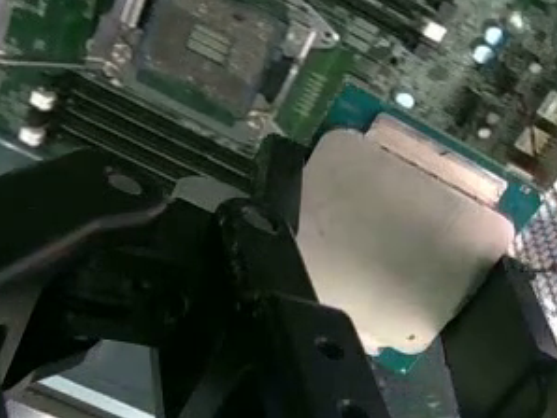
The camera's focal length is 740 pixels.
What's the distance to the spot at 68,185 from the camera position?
10.4 cm
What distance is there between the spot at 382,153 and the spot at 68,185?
5.9 cm
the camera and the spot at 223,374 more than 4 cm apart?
Yes
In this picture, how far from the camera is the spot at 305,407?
7.6 cm
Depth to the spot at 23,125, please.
37.1 cm
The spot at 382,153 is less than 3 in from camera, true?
No
